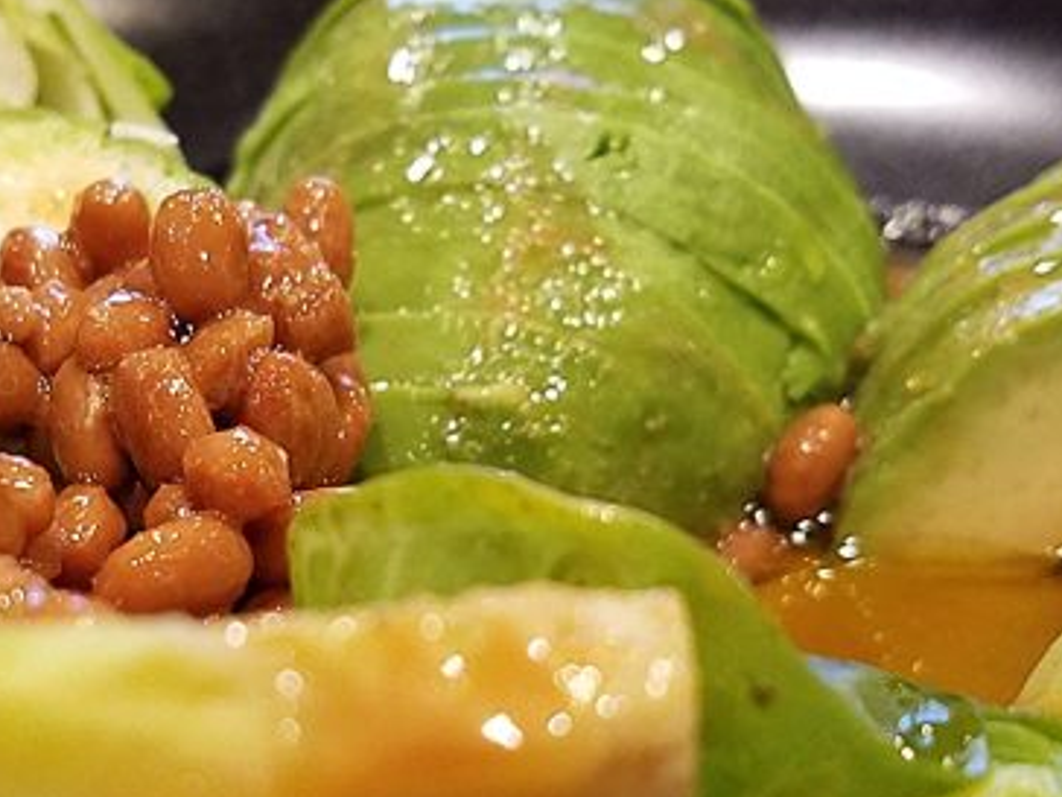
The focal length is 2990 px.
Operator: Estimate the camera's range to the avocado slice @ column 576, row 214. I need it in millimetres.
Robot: 248 millimetres.
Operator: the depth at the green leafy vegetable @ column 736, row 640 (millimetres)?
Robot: 171 millimetres.
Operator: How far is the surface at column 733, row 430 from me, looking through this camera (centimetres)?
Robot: 24.9 centimetres.
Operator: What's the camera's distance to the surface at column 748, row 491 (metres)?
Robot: 0.252 metres.
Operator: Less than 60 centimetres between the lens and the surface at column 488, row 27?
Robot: Yep.
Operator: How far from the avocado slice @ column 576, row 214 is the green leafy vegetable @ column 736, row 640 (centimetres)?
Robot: 8.3 centimetres.
